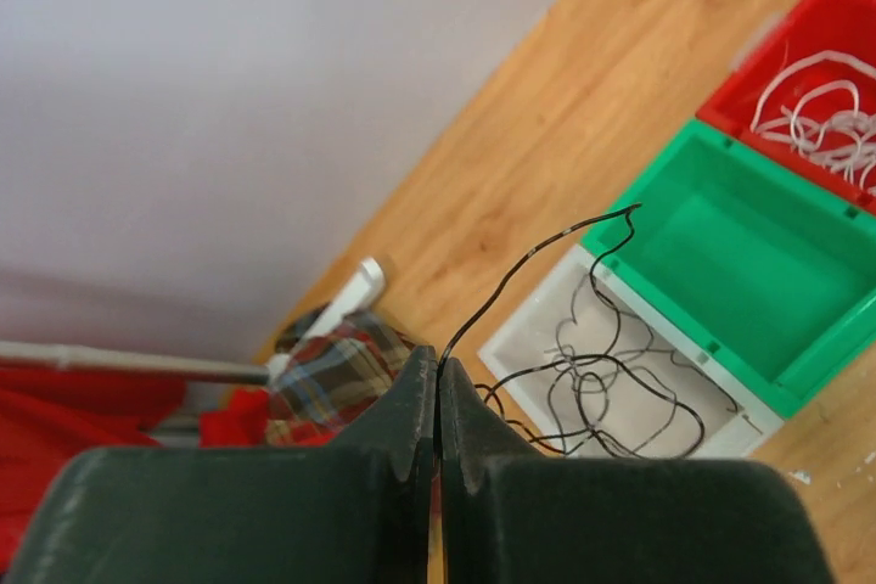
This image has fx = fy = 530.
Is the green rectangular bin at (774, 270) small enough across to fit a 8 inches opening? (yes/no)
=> yes
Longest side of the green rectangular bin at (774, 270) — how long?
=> 7.2 inches
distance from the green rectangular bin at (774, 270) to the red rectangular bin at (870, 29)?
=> 6.6 inches
